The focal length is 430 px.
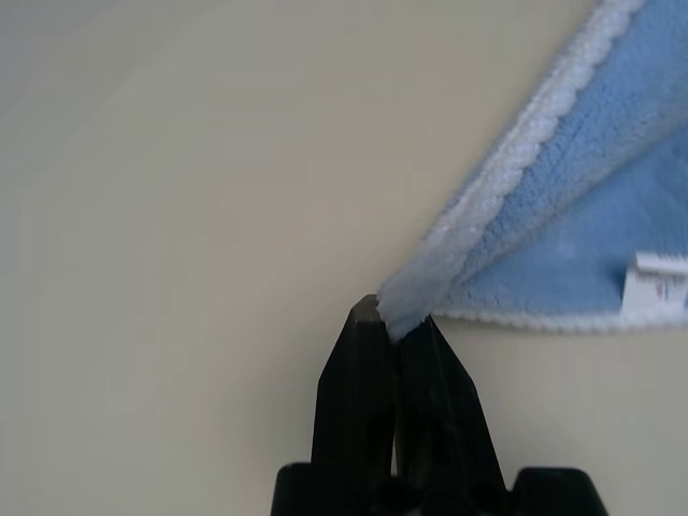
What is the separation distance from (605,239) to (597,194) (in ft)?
0.05

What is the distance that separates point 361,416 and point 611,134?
0.419 feet

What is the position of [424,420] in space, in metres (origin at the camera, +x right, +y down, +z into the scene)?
(0.015, 0.029, 0.077)

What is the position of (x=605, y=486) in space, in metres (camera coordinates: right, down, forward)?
(0.093, 0.079, 0.149)

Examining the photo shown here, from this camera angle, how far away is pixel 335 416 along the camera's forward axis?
76mm

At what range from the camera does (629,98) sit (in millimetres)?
139

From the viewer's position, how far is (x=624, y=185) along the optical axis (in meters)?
0.14

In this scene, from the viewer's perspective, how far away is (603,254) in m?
0.14

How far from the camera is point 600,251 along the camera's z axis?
139 millimetres

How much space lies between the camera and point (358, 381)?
8.1 centimetres

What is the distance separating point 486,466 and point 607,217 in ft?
0.35

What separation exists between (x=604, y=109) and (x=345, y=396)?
5.20 inches

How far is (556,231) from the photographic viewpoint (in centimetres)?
14.2

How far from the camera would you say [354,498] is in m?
0.06

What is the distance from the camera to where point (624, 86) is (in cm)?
14.0

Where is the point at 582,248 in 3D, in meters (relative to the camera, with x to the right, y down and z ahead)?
(0.079, -0.005, 0.141)
